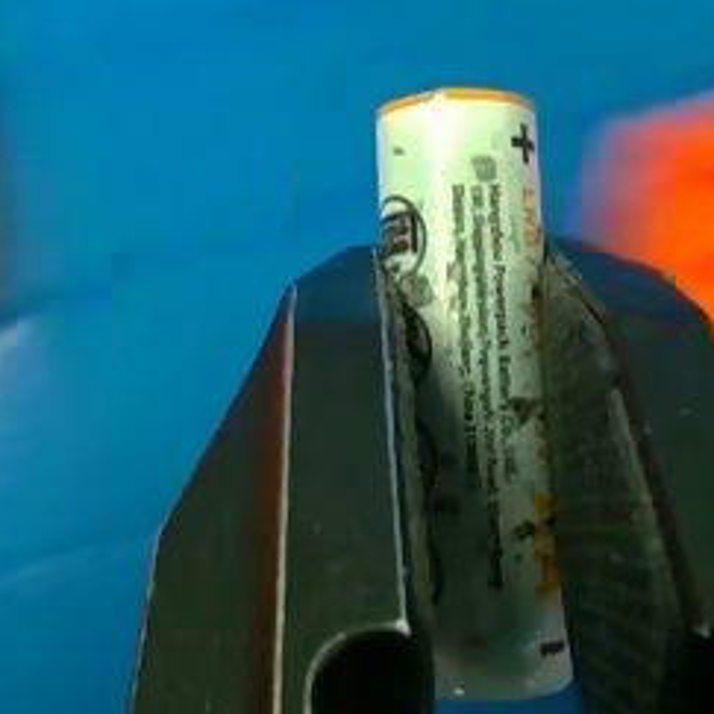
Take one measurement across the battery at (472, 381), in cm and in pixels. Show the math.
Actual size ≈ 4.8 cm
Endpoints: (453, 88), (494, 695)
Apparent size = √((494 - 453)² + (695 - 88)²) = 608 px
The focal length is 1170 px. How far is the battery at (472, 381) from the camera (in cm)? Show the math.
Distance = focal length · actual size / apparent size = 1170 · 4.8 / 608 = 9.2 cm
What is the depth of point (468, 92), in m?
0.10
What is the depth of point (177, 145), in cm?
13.1
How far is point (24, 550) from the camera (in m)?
0.12
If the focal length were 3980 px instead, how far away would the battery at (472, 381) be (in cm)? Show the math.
Distance = focal length · actual size / apparent size = 3980 · 4.8 / 608 = 31.4 cm
